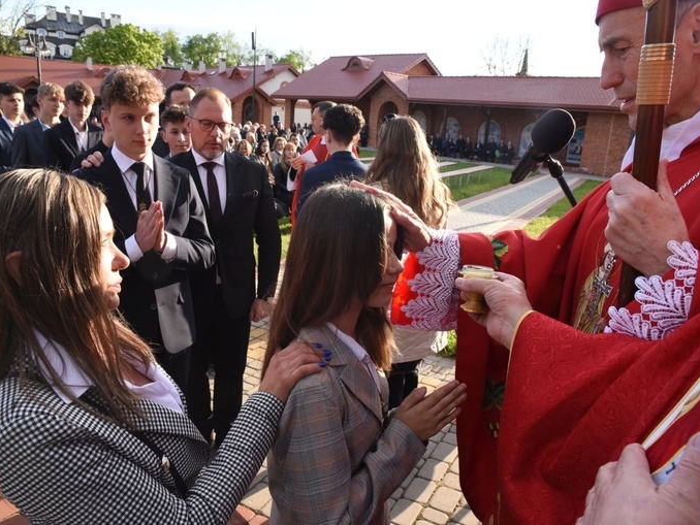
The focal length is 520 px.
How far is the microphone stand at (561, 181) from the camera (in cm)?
231.8
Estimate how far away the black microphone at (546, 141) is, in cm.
219.1
